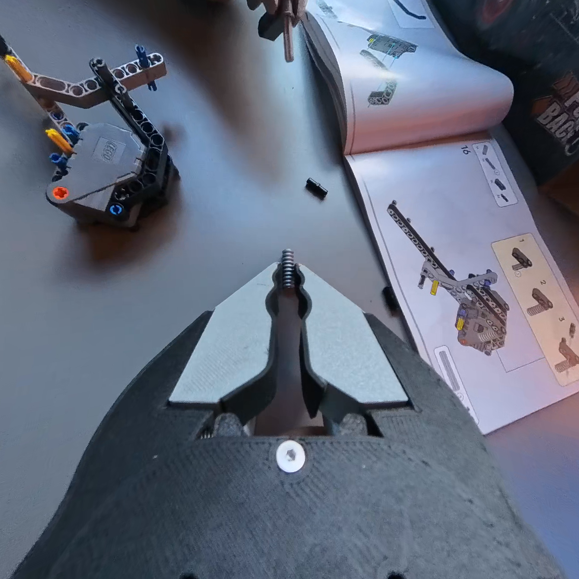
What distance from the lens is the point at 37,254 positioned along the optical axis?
139 mm

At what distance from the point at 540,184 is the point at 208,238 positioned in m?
0.26

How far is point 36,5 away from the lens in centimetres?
17.7

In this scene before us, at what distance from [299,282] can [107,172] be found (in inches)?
4.38

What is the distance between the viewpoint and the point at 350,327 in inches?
3.50

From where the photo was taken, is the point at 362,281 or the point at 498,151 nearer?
the point at 362,281

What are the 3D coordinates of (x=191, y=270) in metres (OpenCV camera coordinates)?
(-0.059, -0.011, 0.147)

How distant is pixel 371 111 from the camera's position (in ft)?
0.53

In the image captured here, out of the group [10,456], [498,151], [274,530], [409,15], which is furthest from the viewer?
[409,15]

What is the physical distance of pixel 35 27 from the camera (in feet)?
0.57

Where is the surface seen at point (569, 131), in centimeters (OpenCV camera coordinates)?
(19.3, -10.9, 16.7)

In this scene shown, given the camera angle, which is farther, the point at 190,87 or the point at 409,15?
the point at 409,15

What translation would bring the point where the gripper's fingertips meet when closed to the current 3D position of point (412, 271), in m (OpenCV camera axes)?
(0.082, 0.002, 0.009)

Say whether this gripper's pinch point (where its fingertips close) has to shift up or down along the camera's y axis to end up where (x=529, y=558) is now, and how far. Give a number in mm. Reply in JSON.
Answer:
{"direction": "down", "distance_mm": 59}

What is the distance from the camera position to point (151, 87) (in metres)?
0.15

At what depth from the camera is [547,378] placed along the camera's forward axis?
155 mm

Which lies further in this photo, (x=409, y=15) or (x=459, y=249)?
(x=409, y=15)

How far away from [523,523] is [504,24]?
0.31 metres

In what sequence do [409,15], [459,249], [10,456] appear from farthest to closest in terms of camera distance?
1. [409,15]
2. [459,249]
3. [10,456]

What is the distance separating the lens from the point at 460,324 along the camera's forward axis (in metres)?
0.16

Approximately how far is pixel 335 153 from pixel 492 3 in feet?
0.57

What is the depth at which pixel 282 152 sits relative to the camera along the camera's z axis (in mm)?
173

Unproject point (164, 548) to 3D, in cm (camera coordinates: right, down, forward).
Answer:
(-2.0, 4.1, 3.9)

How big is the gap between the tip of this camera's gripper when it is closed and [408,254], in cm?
8.2

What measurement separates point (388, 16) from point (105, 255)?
0.31 metres

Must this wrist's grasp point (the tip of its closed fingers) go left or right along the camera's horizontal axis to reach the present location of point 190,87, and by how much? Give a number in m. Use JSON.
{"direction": "left", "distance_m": 0.072}

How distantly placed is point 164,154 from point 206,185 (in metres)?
0.03
